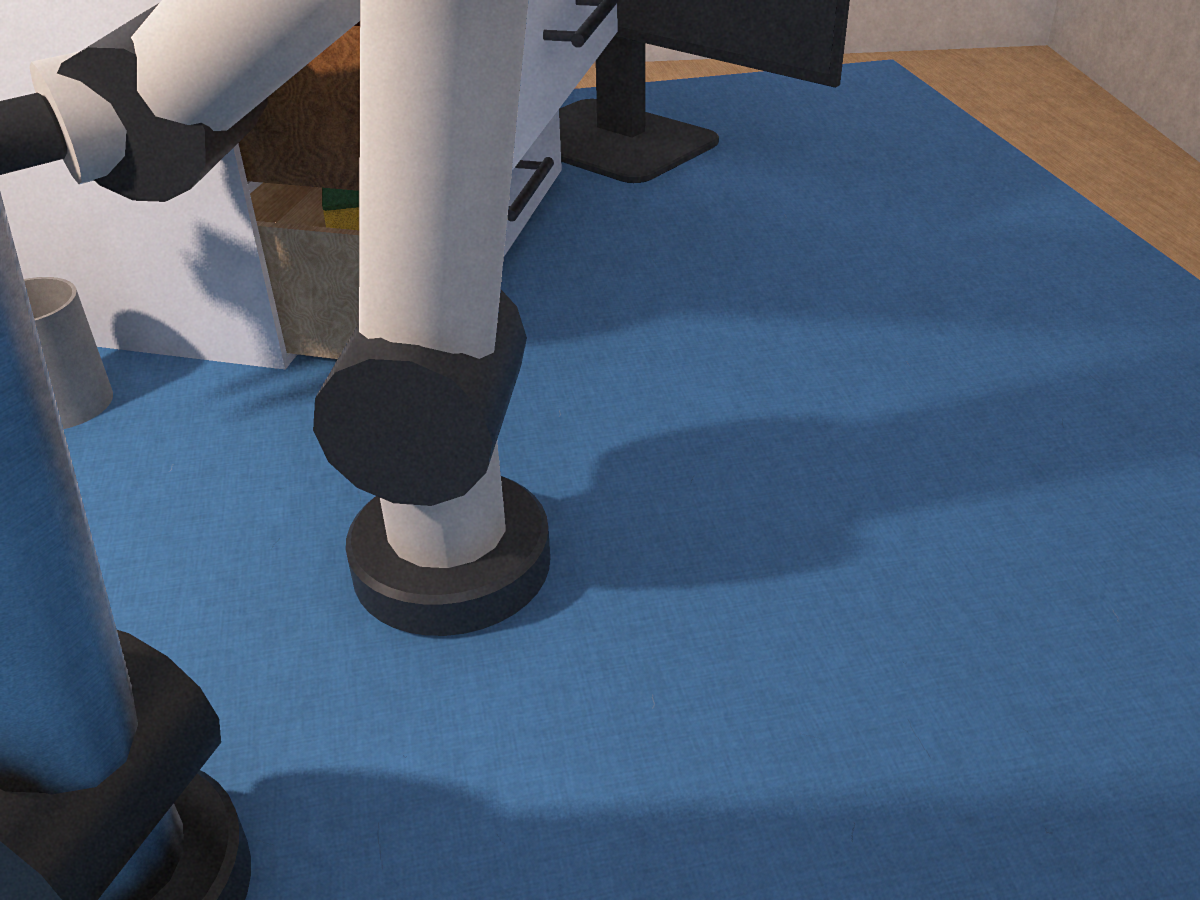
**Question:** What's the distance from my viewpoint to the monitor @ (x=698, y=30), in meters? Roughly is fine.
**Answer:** 1.13 m.

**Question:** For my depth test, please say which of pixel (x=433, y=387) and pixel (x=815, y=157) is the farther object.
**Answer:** Pixel (x=815, y=157).

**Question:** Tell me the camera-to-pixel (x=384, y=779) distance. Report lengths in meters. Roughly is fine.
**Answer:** 0.58 m.

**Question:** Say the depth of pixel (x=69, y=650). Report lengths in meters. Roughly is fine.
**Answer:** 0.39 m.

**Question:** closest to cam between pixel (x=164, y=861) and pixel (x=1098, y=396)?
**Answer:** Pixel (x=164, y=861).

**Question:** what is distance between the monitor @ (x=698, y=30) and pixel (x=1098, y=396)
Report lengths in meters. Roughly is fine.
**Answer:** 0.57 m.

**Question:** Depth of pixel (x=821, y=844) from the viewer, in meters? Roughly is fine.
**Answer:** 0.54 m.

